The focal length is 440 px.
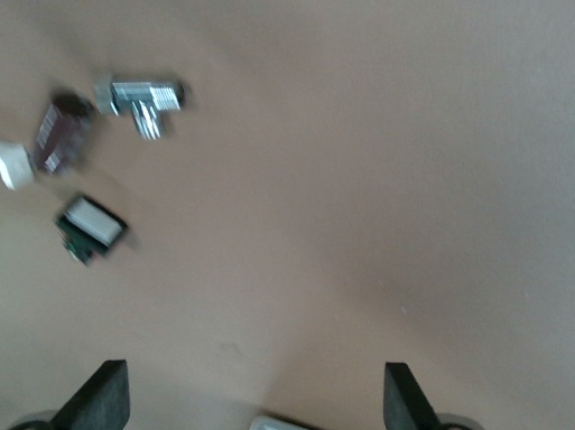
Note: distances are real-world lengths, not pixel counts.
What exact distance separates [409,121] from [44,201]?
0.311 m

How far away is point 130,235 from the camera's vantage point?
38.1 centimetres

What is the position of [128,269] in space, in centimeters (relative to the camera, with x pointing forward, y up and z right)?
(40.5, -5.1, -15.0)

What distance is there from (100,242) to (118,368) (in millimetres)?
235

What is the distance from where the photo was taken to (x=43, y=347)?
1.655 feet

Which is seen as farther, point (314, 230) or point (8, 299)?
point (8, 299)

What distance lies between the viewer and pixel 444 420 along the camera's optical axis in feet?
1.460

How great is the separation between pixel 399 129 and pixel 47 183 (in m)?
0.290

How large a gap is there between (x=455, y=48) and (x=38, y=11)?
26.7 cm

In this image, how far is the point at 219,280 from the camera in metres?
0.392

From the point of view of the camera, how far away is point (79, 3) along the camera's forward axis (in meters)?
0.278

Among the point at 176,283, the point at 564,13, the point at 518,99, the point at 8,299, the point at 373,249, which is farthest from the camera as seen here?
the point at 8,299

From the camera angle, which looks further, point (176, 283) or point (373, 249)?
point (176, 283)

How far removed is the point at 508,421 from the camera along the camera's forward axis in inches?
16.84

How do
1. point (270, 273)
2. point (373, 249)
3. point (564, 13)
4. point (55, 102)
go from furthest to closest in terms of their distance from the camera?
point (270, 273)
point (373, 249)
point (55, 102)
point (564, 13)

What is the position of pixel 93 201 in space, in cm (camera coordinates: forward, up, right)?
(36.7, 1.2, -16.5)

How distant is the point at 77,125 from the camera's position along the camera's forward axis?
30.5 cm

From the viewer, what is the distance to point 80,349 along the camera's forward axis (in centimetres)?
49.2

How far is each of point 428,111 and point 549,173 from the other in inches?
3.58

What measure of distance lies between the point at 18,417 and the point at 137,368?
10.77 inches

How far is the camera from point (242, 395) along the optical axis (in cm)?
48.4

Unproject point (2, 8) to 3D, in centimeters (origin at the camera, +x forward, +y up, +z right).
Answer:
(28.9, 13.9, -19.1)

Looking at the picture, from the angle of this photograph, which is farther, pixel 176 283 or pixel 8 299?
pixel 8 299
